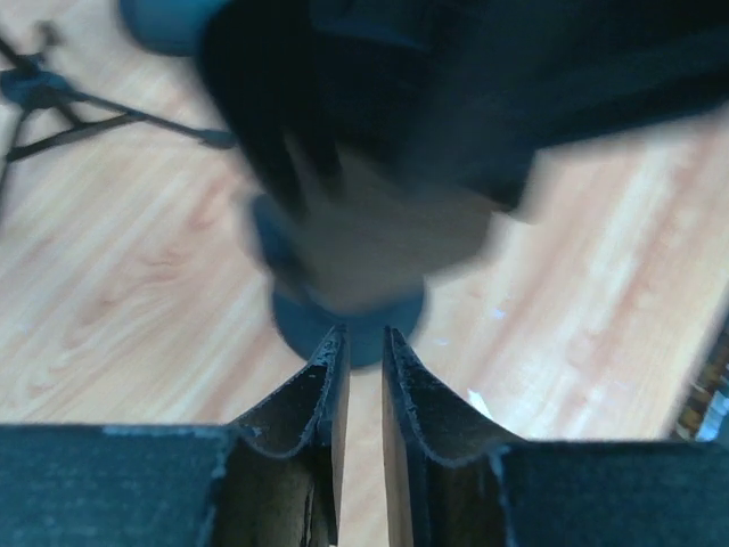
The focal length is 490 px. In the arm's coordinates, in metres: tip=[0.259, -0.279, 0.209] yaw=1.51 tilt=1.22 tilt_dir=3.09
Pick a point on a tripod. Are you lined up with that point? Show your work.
Tripod: at (38, 90)
Where the gripper would land if lowered vertically: (371, 397)
Offset right in the picture ≈ -0.217 m
Offset up in the picture ≈ 0.184 m
Picture right, in the arm's axes = (cos(yaw), sin(yaw)) = (cos(1.51), sin(1.51)) = (0.061, 0.998)
Picture up, in the arm's axes = (-sin(yaw), cos(yaw)) = (-0.998, 0.061)
Move = offset right × picture right + offset up × picture up = -0.217 × (0.061, 0.998) + 0.184 × (-0.998, 0.061) = (-0.197, -0.205) m
Target = tip + move = (0.259, -0.279) + (-0.197, -0.205) = (0.062, -0.484) m
Distance to move = √((-0.197)² + (-0.205)²) = 0.284 m
Lined up (within 0.02 m)? 0.284 ≥ 0.02, so no
